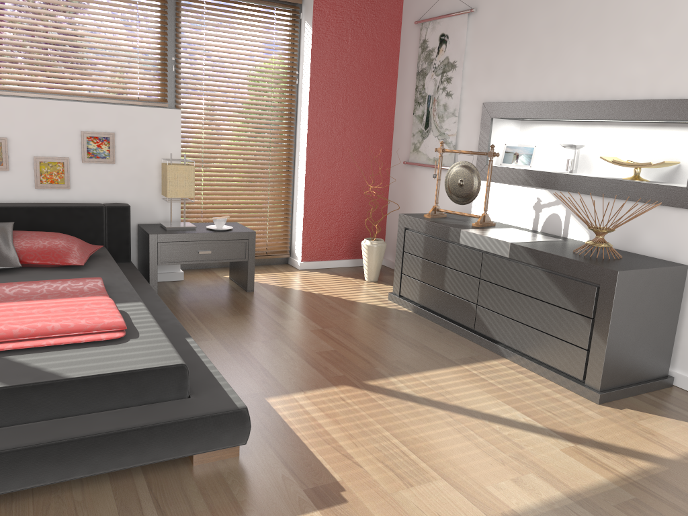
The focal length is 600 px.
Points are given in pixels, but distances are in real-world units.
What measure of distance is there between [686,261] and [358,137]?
272 centimetres

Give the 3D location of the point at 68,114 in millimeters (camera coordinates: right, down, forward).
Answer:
(-1731, -903, 3749)

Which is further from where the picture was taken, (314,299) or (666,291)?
(314,299)

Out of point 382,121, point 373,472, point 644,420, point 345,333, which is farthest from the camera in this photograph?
point 382,121

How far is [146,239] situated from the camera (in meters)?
3.78

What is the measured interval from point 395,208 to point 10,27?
9.96ft

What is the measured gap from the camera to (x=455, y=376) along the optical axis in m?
2.87

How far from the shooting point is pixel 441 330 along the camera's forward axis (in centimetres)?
354

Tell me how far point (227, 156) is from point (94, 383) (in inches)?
115

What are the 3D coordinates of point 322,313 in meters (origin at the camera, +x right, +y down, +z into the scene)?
(-0.13, 0.35, 3.73)

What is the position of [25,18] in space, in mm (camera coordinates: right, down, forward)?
(-2043, -1535, 3818)

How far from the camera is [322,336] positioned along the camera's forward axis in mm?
3307

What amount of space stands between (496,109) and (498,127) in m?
0.14

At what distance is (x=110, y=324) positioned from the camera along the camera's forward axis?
2.26 m

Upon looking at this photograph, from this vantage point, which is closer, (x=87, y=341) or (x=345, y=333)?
(x=87, y=341)

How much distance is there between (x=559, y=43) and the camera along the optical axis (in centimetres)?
347

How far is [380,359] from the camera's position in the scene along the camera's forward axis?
3.02 meters

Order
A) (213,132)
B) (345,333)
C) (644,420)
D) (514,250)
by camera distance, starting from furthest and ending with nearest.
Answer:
(213,132) → (345,333) → (514,250) → (644,420)

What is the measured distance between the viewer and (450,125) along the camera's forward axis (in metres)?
4.34

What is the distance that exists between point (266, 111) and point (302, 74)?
40 centimetres

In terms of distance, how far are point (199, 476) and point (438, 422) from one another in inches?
38.0

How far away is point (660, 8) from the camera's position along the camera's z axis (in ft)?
9.59

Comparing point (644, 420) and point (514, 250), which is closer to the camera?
point (644, 420)
